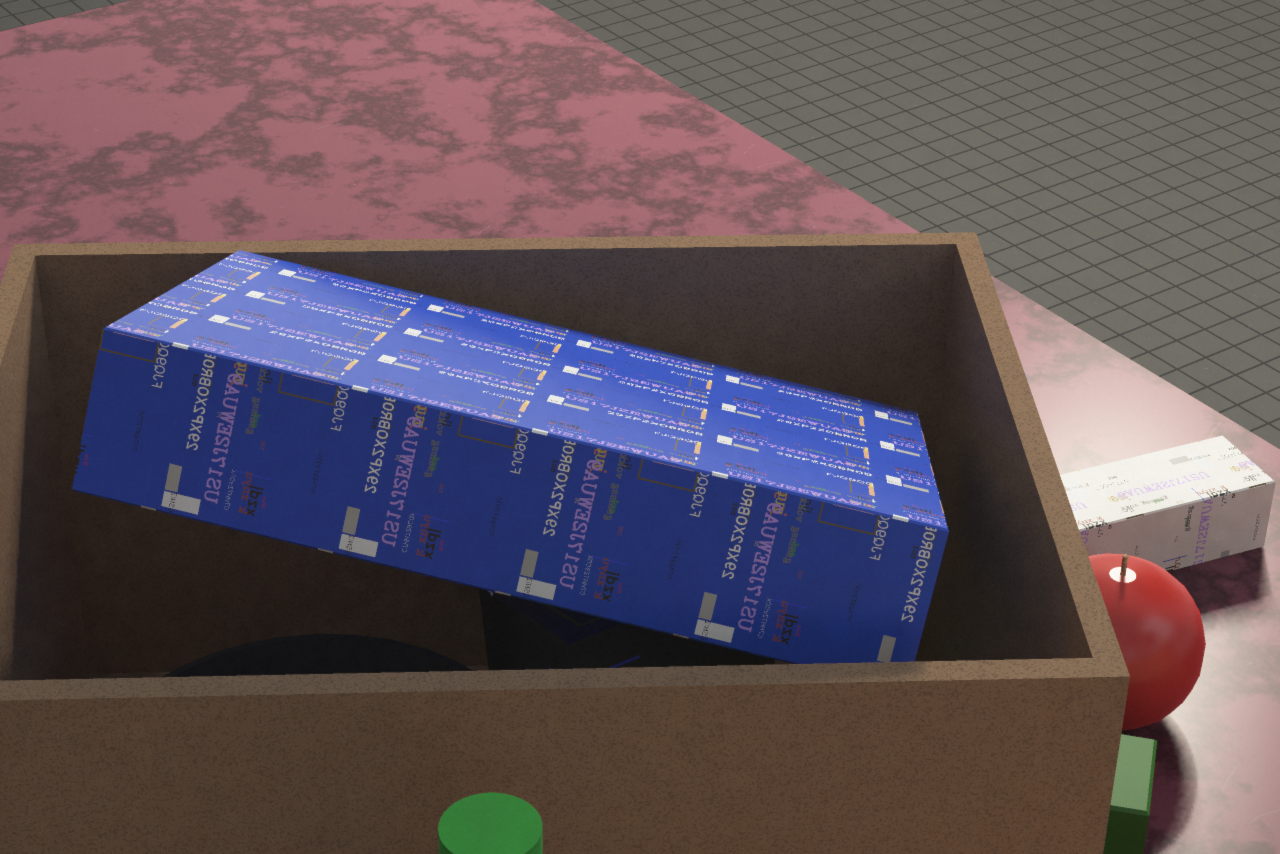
**How far into the scene is the spot at pixel (175, 234), counting from the camera?**
1.505 m

**Say the depth of the spot at pixel (1255, 154).**
3.009 m

**Kindly provide the distance between the spot at pixel (820, 702) and the spot at pixel (953, 538).**
0.275 m

**Depth reading at the box near (521, 460)?**
0.830 m

**What is the depth value of the spot at pixel (820, 702)?**
0.803 m

